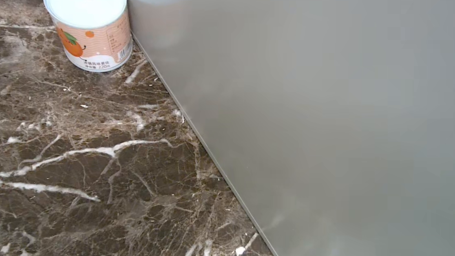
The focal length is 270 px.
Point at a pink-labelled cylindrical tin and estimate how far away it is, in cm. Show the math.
Pixel: (85, 1)
Endpoints: (57, 34), (126, 4)
Span in pixels = √((126 - 57)² + (34 - 4)²) = 75 px
Physical span ≈ 7.2 cm
Depth = focal length · physical span / span in pixels = 270 · 7.2 / 75 = 25.9 cm
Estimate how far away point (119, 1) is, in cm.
27.8
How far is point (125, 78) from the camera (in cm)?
31.4
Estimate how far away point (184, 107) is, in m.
0.294
